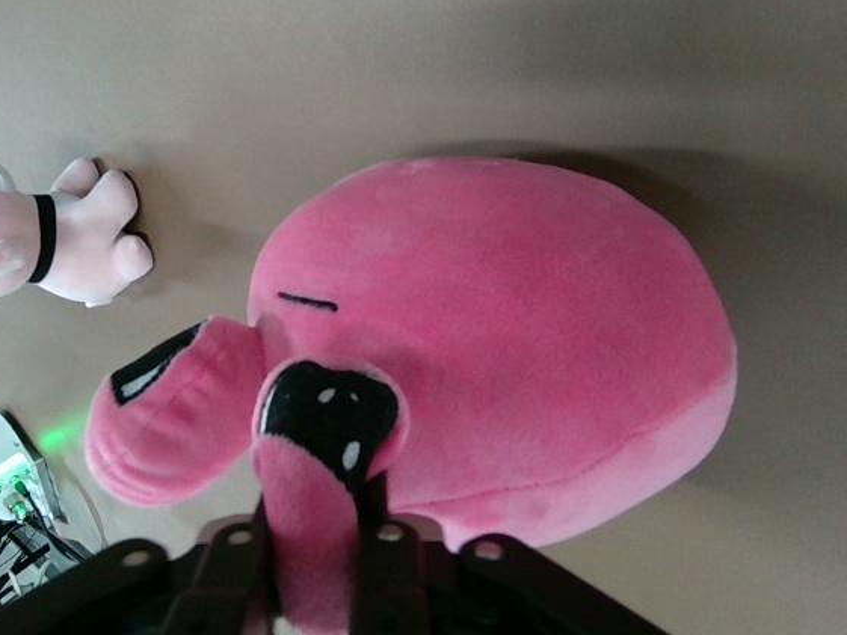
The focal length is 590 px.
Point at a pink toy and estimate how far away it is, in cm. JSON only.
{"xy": [492, 334], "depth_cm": 16.6}
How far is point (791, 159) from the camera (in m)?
0.204
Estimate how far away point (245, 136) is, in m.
0.378
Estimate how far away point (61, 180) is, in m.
0.500
